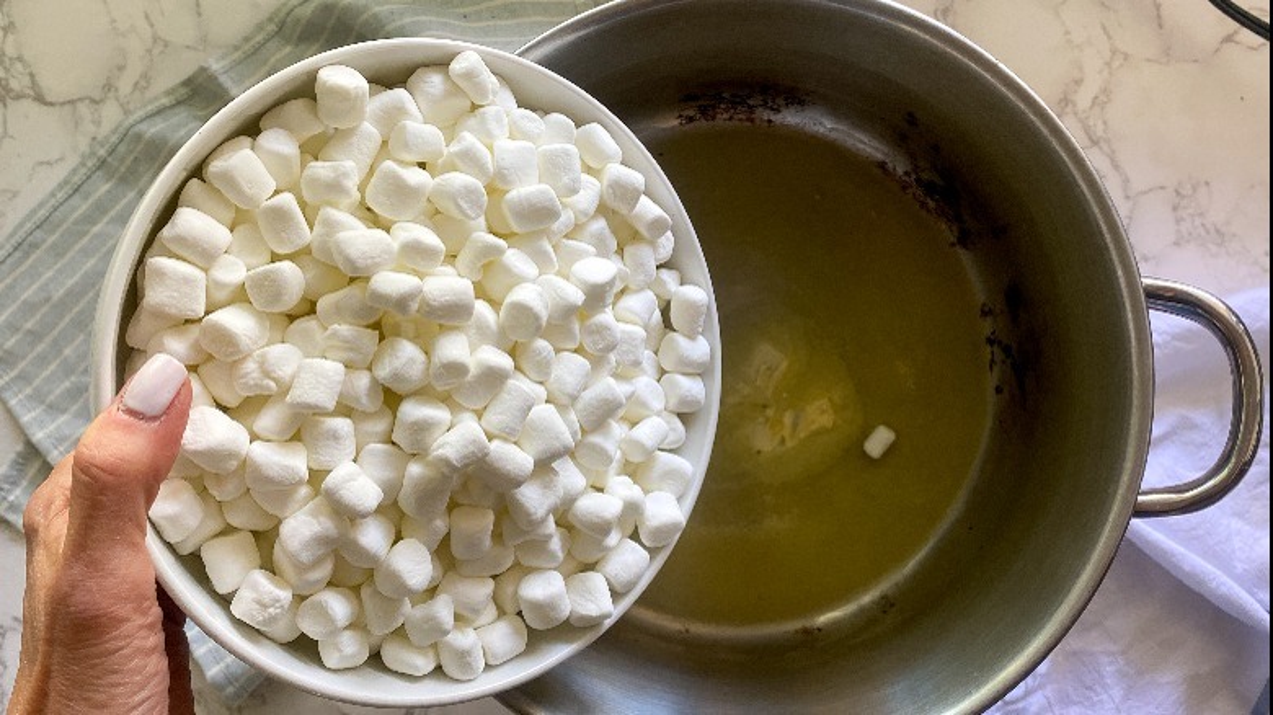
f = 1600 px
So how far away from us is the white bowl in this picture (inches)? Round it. 17 in.
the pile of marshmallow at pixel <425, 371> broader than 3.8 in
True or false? True.
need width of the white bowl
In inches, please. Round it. 7 in.
